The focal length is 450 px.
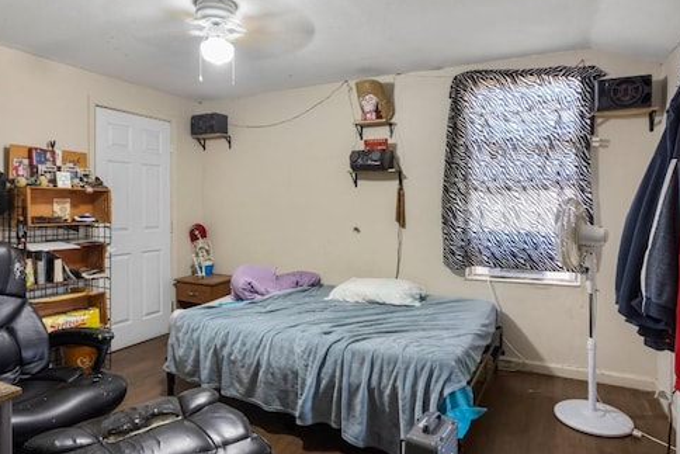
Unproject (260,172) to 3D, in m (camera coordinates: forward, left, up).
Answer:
(4.40, 0.77, 0.54)

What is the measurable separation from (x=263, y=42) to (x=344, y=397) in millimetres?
2298

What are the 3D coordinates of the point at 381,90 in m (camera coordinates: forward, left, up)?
(3.63, -0.34, 1.11)

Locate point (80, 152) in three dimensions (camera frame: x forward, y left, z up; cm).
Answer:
(361, 206, 60)

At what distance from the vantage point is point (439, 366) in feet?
6.66

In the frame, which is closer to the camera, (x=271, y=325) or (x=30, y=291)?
(x=271, y=325)

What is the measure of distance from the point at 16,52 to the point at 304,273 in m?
2.68

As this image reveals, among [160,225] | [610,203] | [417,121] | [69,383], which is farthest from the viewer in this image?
[160,225]

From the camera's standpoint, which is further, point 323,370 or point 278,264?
point 278,264

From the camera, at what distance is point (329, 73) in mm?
3725

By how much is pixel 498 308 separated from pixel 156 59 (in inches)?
125

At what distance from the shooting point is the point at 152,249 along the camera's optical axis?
167 inches

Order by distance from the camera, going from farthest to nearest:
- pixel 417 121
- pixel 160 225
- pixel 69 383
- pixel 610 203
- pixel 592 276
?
pixel 160 225 → pixel 417 121 → pixel 610 203 → pixel 592 276 → pixel 69 383

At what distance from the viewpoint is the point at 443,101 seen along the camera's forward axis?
3562mm

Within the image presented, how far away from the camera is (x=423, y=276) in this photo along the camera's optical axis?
3.67 meters

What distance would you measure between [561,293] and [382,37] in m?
2.19

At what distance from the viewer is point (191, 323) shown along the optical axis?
2807 millimetres

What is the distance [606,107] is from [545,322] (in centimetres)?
155

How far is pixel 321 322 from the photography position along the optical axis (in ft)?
8.78

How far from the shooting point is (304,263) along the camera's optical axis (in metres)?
4.20

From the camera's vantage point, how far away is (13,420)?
1.72 meters

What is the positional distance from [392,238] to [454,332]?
1448 millimetres

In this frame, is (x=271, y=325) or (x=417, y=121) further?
(x=417, y=121)
